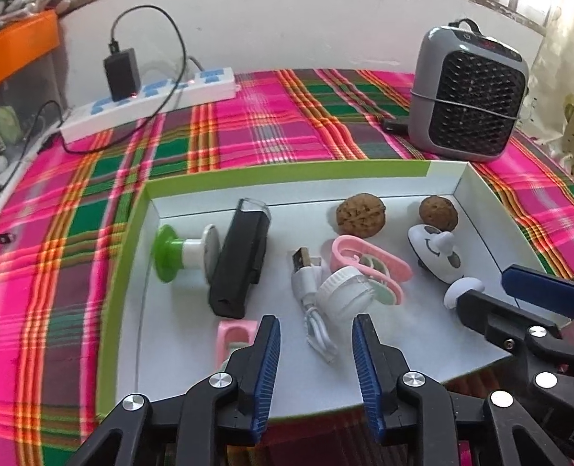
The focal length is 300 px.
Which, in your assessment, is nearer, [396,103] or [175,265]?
[175,265]

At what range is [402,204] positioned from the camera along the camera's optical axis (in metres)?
0.210

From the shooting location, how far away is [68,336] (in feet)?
0.464

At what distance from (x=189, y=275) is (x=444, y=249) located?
0.498 feet

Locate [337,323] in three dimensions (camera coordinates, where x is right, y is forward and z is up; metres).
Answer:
(0.025, 0.143, -0.046)

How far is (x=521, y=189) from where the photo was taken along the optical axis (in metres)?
0.234

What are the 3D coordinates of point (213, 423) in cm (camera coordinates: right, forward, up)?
(-1.9, 6.1, -4.7)

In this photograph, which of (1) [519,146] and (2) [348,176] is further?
(1) [519,146]

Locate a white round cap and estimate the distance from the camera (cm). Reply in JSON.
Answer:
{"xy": [344, 292], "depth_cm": 13.8}

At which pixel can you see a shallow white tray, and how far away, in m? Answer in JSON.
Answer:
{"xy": [139, 287], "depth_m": 0.154}

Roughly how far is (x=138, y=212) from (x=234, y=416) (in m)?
0.138

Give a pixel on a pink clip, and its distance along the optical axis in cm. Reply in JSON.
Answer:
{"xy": [371, 265], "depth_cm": 15.8}

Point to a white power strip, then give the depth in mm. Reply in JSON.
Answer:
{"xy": [148, 103], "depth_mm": 321}

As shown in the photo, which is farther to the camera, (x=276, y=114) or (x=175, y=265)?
(x=276, y=114)

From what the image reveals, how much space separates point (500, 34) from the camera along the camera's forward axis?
409 millimetres

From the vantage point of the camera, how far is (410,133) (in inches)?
10.28

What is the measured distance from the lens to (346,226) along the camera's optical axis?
17.8cm

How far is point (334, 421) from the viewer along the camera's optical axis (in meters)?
0.116

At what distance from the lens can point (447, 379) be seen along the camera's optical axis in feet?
0.399

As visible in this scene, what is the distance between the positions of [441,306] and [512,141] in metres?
0.332

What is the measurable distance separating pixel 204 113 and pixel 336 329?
0.290 metres
